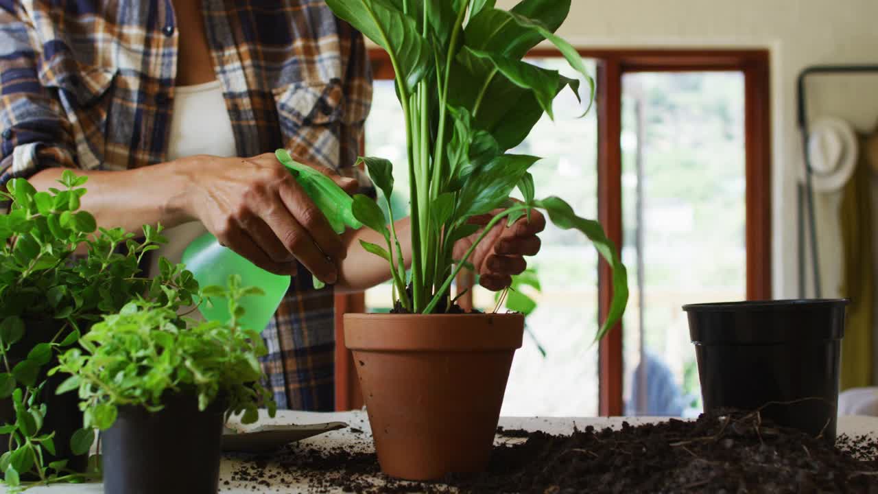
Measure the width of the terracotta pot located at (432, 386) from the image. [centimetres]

Roughly 14.1 centimetres.

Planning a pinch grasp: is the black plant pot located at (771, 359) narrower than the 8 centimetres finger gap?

No.

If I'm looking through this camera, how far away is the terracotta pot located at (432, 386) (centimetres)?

Roughly 98.4 centimetres.

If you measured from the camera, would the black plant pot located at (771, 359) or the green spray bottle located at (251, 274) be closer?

The black plant pot.

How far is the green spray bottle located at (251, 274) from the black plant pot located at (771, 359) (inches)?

Roughly 21.8 inches.

